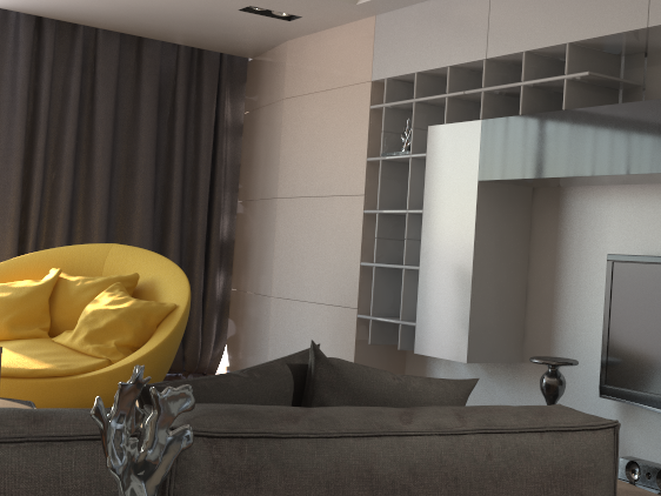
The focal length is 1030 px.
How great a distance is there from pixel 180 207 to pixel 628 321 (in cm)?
423

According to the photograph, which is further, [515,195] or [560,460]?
[515,195]

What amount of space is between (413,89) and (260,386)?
4.18m

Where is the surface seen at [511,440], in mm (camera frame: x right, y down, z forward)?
(393, 421, 2228)

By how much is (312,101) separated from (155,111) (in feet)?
4.79

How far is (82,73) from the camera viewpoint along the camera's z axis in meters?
7.70

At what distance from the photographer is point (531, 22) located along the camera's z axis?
507 centimetres

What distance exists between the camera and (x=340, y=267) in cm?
656

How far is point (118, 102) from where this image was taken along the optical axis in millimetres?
7859

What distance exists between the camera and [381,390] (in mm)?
2439

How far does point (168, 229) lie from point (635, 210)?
4.15 metres

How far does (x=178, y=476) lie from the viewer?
198 cm

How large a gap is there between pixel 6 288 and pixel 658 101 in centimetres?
364

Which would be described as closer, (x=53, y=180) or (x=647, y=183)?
(x=647, y=183)

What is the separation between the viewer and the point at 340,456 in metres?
2.09

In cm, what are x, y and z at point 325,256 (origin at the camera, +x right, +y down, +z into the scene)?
(-3, 6, 673)

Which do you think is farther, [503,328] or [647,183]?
[503,328]

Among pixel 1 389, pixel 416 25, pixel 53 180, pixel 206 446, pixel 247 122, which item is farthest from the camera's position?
pixel 247 122

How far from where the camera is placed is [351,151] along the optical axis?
653 centimetres

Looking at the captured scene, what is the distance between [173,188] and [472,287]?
10.9ft

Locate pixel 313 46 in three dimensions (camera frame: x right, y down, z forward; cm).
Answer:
(-10, -135, 703)

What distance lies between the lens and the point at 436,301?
5.63 meters

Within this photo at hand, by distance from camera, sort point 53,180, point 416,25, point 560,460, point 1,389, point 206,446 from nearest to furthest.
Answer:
point 206,446 < point 560,460 < point 1,389 < point 416,25 < point 53,180
